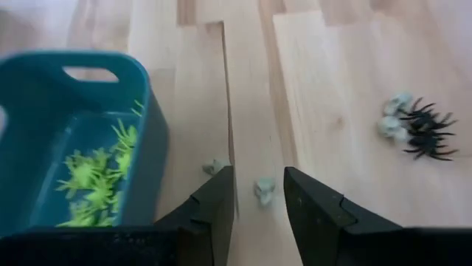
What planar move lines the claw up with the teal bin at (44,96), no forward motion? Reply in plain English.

Just 139 millimetres to the left and 26 millimetres up.

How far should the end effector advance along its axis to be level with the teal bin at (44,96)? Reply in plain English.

Something like 59 millimetres.

